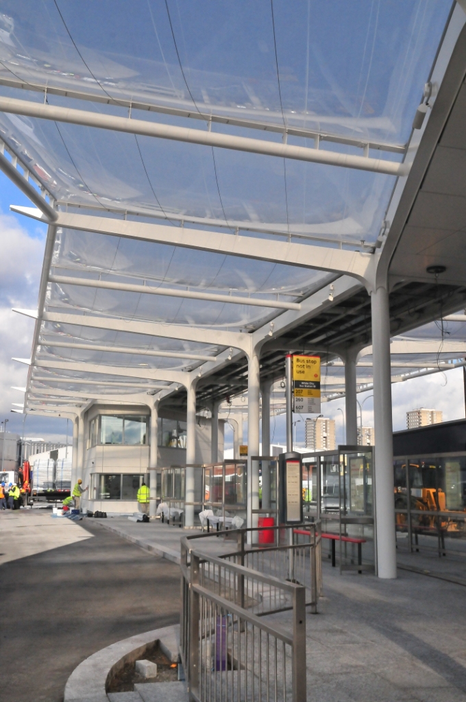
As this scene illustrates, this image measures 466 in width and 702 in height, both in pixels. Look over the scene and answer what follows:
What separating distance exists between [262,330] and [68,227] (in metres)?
9.22

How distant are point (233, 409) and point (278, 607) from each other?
145 ft

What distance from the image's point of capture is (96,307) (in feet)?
71.5

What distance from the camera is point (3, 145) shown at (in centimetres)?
1232

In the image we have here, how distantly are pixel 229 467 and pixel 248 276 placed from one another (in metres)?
9.72

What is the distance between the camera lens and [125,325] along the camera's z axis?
902 inches

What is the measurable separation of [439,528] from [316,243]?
24.9ft

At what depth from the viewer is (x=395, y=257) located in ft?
47.8

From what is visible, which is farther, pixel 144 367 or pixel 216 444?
pixel 216 444

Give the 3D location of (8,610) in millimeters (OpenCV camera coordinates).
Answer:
(-3381, 3907, 10219)

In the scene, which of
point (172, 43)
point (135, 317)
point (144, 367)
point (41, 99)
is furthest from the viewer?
point (144, 367)

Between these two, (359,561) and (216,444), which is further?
(216,444)

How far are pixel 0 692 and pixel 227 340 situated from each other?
17.6 metres

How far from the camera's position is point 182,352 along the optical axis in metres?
27.7

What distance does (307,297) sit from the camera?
19.3 m

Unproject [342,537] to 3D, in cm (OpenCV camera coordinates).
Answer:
(241, 410, 1488)

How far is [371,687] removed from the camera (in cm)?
587

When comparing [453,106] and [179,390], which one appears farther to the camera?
[179,390]

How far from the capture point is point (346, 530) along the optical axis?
15281mm

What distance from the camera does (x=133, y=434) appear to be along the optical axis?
153ft

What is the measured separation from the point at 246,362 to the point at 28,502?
4242 centimetres

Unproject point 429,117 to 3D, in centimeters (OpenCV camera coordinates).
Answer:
(278, -330, 960)

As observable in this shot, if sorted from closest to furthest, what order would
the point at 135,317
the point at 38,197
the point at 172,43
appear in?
the point at 172,43
the point at 38,197
the point at 135,317
